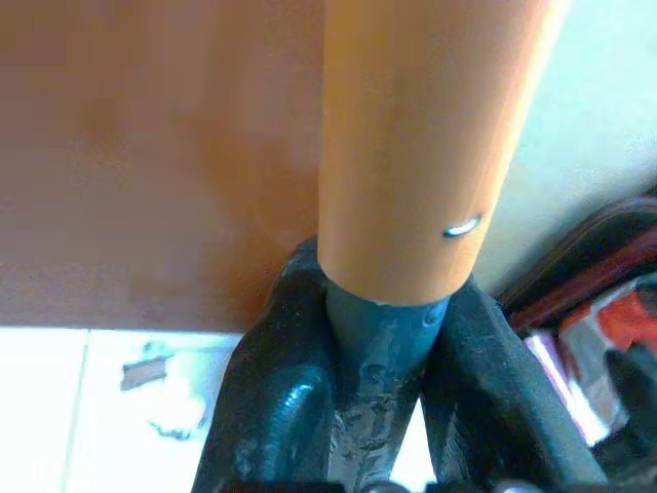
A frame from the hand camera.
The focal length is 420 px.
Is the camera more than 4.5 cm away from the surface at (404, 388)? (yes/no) yes
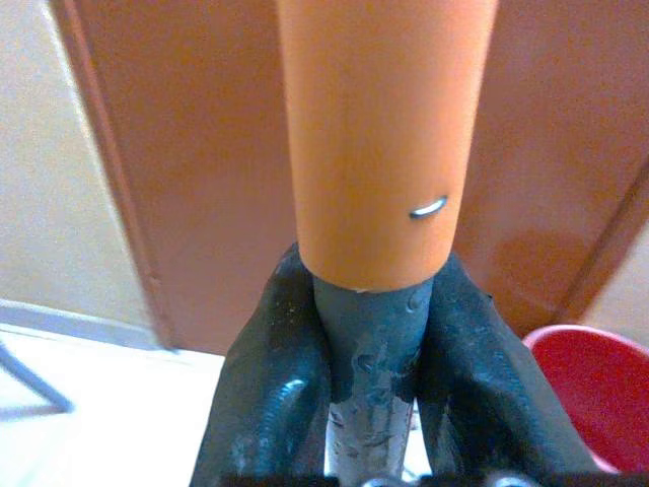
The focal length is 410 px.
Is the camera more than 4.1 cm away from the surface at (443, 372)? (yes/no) yes
